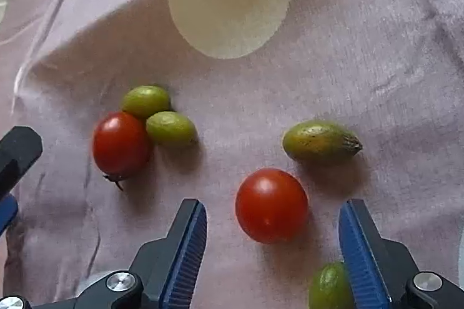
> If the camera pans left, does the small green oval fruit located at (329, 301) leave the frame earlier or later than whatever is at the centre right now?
earlier
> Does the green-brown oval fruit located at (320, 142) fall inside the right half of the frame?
yes
